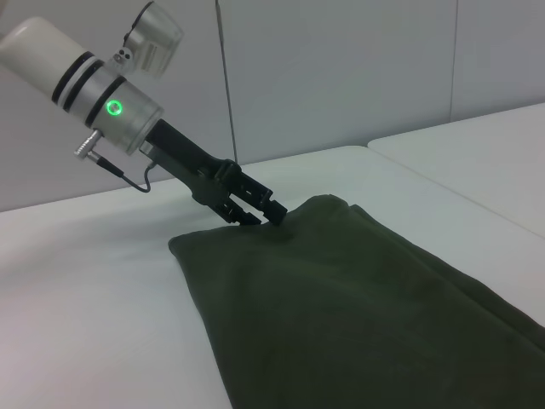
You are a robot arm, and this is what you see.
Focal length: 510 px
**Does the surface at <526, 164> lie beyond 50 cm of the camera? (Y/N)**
Y.

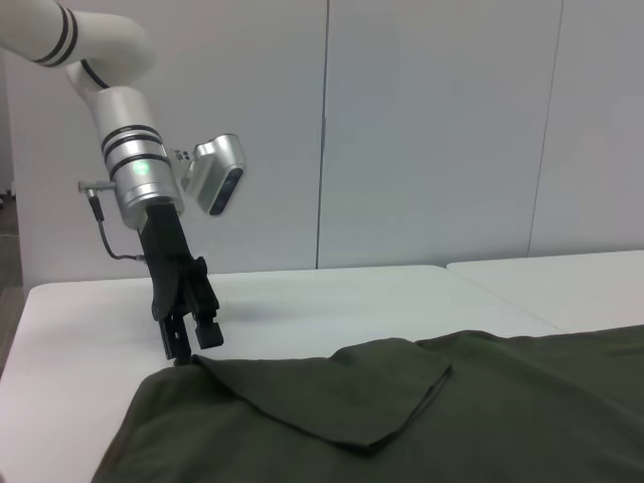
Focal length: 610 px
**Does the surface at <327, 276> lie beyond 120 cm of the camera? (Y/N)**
N.

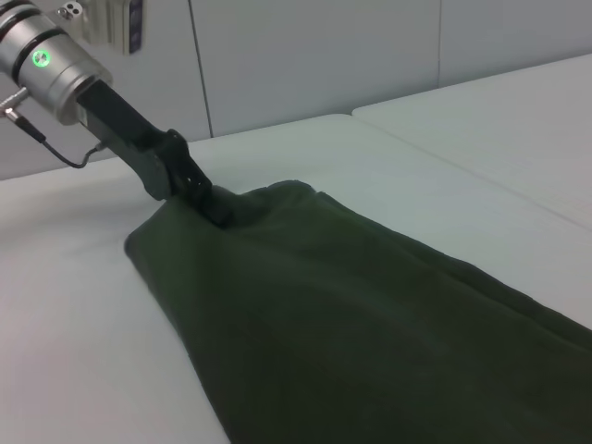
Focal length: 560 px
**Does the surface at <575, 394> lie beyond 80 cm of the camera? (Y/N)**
N.

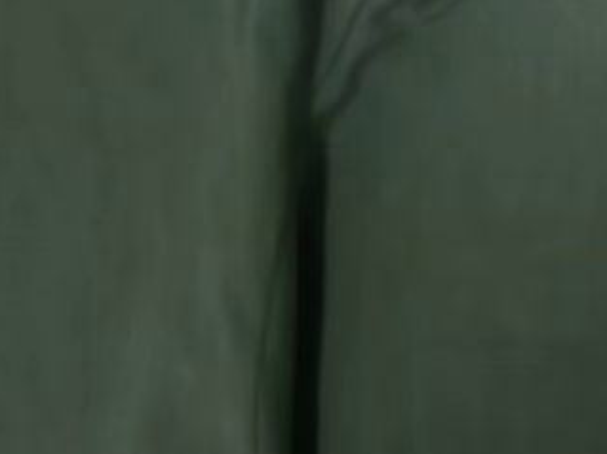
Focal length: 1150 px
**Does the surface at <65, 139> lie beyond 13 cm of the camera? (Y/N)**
Y.

